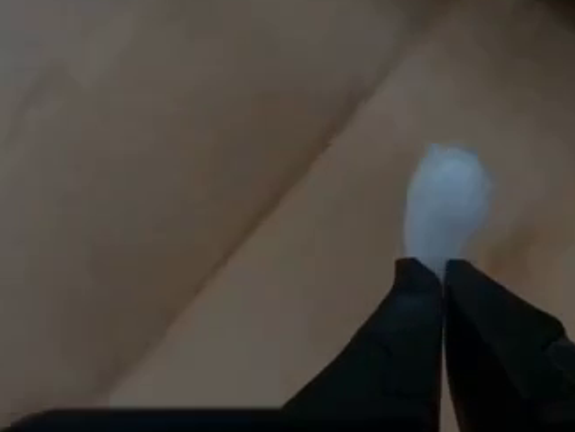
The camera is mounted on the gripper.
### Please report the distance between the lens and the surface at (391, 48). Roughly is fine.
13 cm

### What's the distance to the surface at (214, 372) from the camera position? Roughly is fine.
13 cm

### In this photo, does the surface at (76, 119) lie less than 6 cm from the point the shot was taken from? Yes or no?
no

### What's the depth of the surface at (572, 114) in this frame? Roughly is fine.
13 cm

